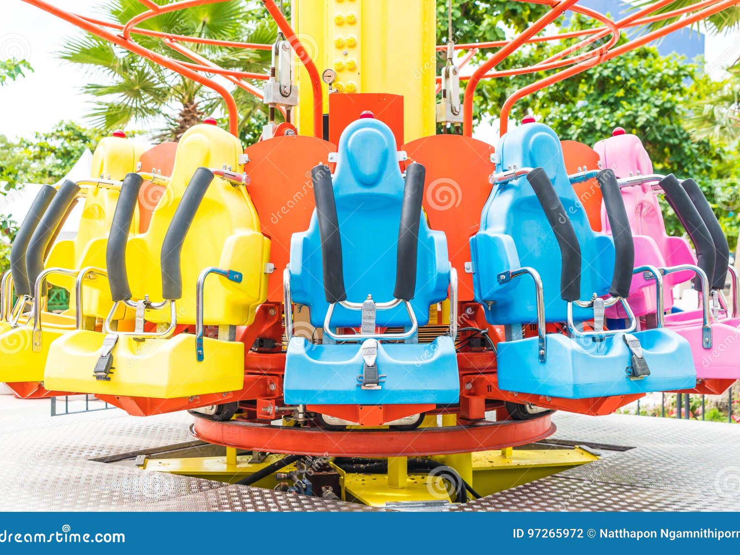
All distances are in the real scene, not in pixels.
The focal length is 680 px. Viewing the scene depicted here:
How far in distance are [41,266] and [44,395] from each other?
704mm

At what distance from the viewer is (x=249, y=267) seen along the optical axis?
9.84 ft

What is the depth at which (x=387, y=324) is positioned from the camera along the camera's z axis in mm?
2761

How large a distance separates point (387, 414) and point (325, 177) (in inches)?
36.2

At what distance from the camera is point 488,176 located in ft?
11.0

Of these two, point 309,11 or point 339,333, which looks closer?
point 339,333

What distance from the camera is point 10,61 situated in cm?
770

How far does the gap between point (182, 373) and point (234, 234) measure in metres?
0.66

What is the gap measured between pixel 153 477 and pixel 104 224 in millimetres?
1466

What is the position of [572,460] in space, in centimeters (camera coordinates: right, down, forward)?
(129, 116, 434)

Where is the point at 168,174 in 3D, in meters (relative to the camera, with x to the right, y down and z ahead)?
(-1.18, -0.60, 3.99)

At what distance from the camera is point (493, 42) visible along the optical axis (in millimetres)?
5652

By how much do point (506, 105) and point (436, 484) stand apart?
2.59 meters

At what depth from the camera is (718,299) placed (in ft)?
11.3

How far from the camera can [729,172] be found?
16.3m

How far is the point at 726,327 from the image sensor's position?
3.13m

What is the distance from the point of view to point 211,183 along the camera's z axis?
308cm

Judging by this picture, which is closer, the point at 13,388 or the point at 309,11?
the point at 13,388

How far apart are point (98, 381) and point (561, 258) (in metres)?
1.98
